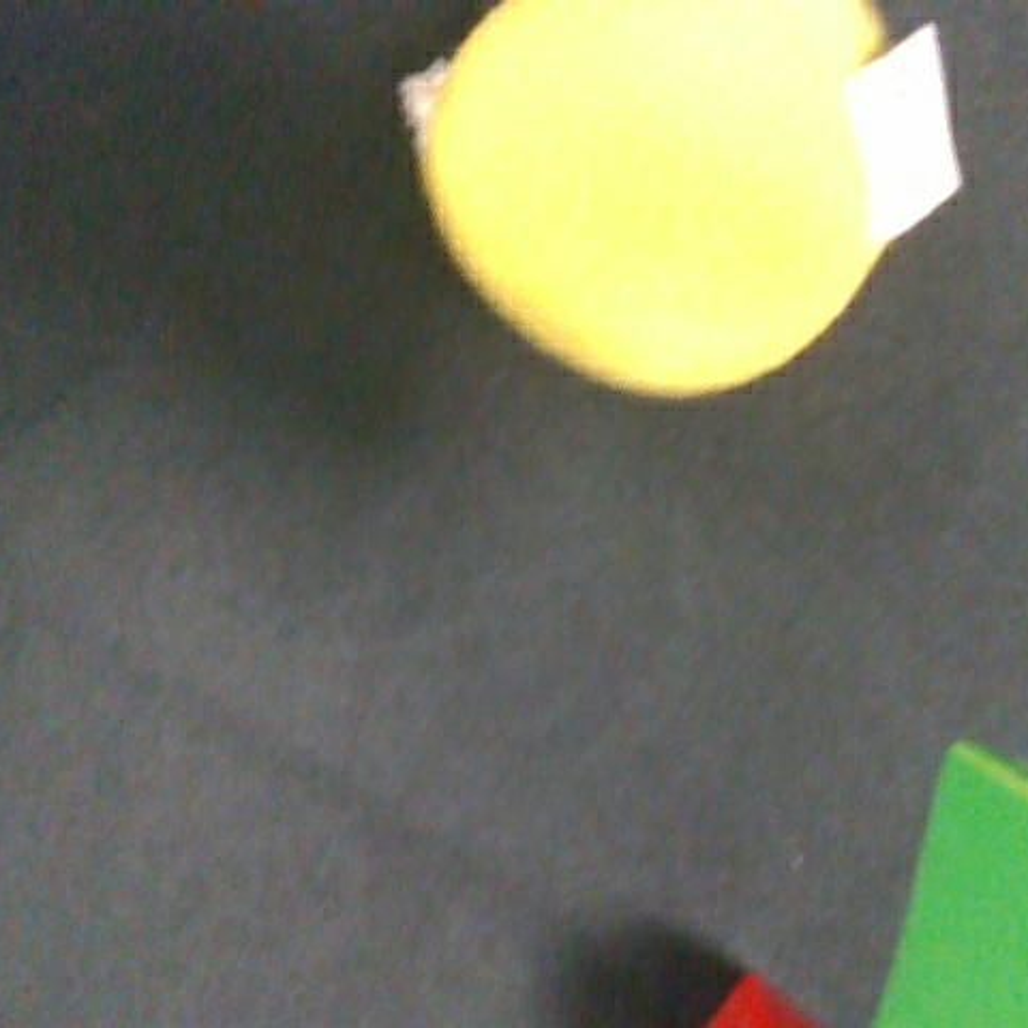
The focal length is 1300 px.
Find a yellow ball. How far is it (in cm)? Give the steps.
Position in the image: (643, 170)
Endpoints: (429, 198), (864, 198)
Apparent size = 864 − 429 = 435 px
Real size ≈ 6.2 cm
Distance = focal length × real size ÷ apparent size = 1300 × 6.2 ÷ 435 = 18.5 cm
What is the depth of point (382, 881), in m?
0.233
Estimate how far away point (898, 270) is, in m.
0.229
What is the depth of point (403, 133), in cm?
23.2
